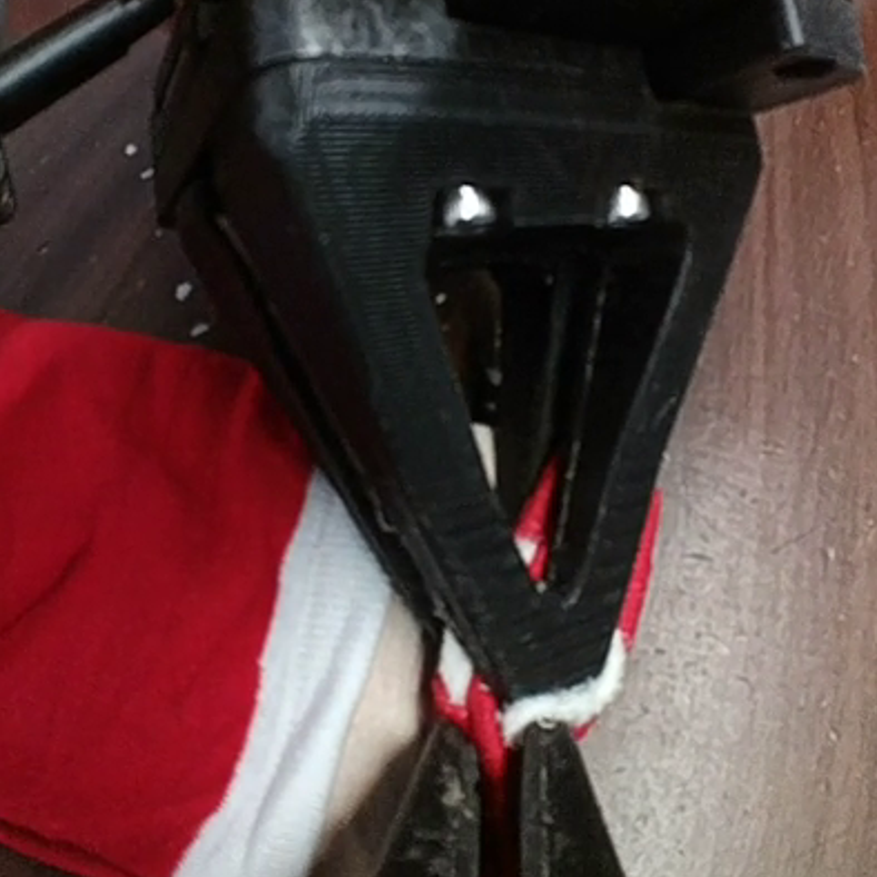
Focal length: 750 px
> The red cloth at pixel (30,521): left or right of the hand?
It's left for the red cloth at pixel (30,521).
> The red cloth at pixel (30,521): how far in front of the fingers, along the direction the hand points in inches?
0.7 inches or so.
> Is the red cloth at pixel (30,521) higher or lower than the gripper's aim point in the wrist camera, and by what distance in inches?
You need 0.9 inches up.
